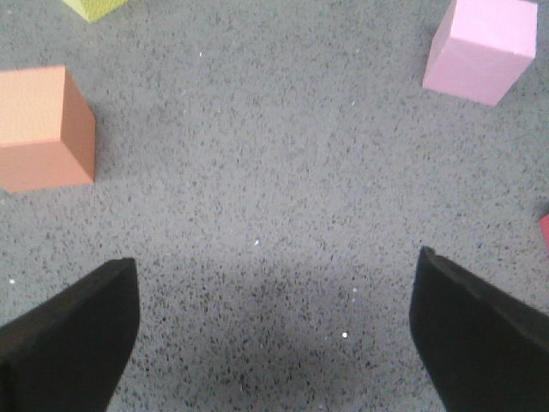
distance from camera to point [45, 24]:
38 centimetres
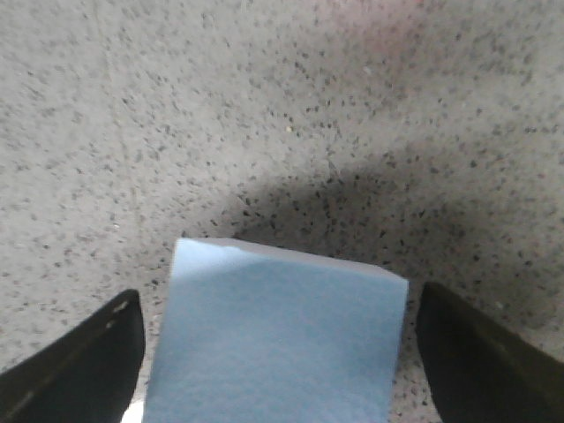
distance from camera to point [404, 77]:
17 centimetres
